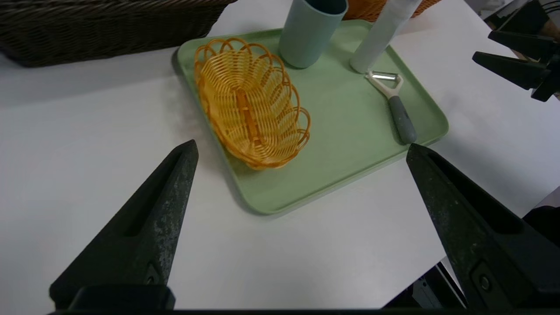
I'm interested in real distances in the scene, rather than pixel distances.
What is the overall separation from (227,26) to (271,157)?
0.812ft

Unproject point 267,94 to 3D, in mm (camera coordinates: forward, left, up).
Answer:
(368, 16, 84)

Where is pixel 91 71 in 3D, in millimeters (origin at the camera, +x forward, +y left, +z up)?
(337, 228, 106)

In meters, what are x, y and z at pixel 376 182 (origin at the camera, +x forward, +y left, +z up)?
(0.383, -0.132, -0.031)

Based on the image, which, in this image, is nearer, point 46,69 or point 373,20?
point 46,69

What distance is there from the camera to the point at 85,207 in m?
0.27

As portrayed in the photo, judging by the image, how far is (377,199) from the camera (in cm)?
37.1

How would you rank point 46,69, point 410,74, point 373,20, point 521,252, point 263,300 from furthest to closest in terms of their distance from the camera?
point 373,20 > point 410,74 > point 46,69 > point 263,300 > point 521,252

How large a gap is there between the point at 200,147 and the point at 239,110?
0.218 feet

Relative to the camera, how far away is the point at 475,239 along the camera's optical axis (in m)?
0.08

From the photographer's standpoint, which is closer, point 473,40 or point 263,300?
point 263,300

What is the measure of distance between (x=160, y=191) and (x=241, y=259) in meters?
0.22

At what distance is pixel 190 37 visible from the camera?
386mm

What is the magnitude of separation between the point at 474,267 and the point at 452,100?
0.53 metres

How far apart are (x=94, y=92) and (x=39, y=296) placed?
8.48 inches

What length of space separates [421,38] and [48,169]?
0.66 metres

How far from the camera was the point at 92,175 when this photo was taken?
0.29m

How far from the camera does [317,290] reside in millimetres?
298

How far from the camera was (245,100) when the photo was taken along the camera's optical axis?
362mm

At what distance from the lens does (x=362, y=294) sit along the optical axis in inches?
12.19

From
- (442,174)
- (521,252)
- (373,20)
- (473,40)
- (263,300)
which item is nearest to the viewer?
(521,252)

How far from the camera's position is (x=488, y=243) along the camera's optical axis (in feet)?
0.24

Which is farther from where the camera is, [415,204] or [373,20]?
[373,20]
